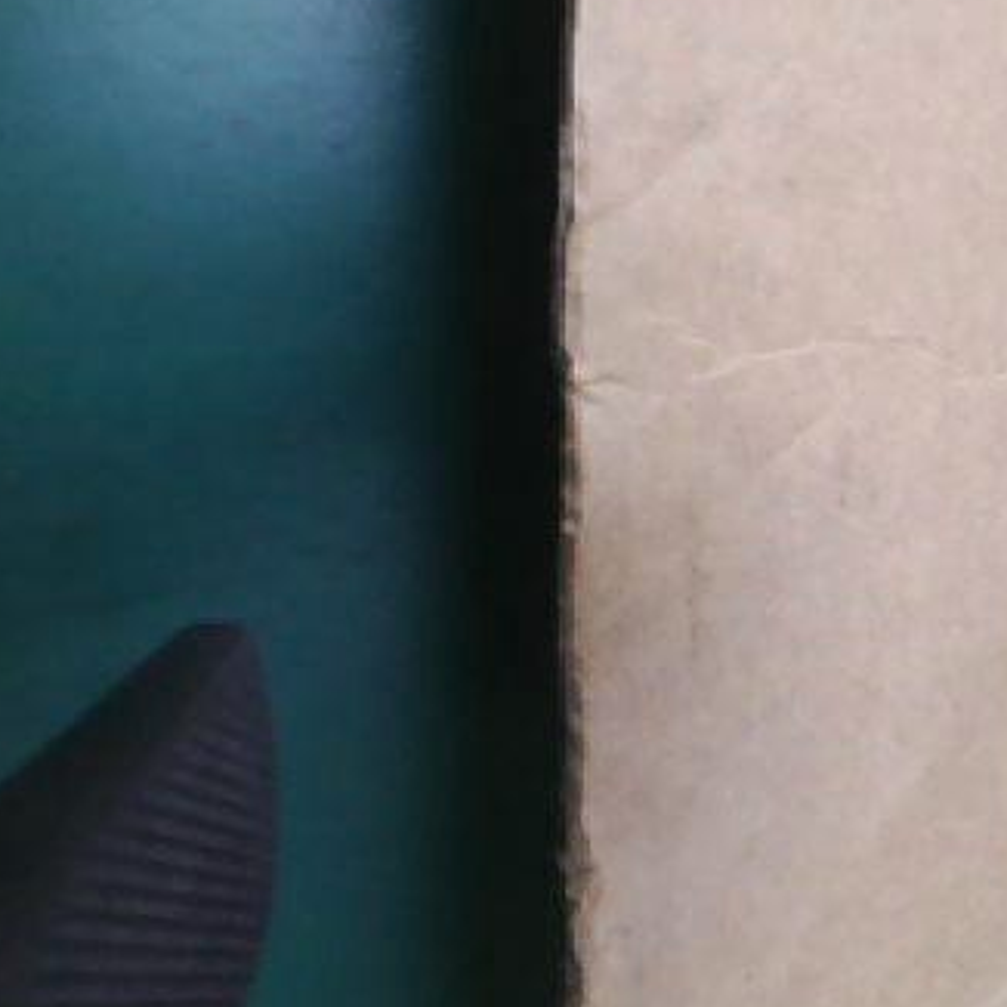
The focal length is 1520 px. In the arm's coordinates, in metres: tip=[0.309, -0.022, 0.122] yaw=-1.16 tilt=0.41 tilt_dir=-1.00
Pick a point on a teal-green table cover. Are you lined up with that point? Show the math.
Teal-green table cover: at (29, 211)
Going straight down, the gripper lands at: (554, 604)
Offset right in the picture: about -0.039 m
Offset up in the picture: about 0.036 m
Picture right, in the arm's axes = (cos(yaw), sin(yaw)) = (cos(-1.16), sin(-1.16)) = (0.399, -0.917)
Picture up, in the arm's axes = (-sin(yaw), cos(yaw)) = (0.917, 0.399)
Move = offset right * picture right + offset up * picture up = -0.039 * (0.399, -0.917) + 0.036 * (0.917, 0.399) = (0.017, 0.050) m
New position = tip + move = (0.309, -0.022) + (0.017, 0.050) = (0.326, 0.028) m
Distance to move = sqrt(0.017^2 + 0.050^2) = 0.053 m
Lined up (within 0.02 m)? 0.053 >= 0.02, so no
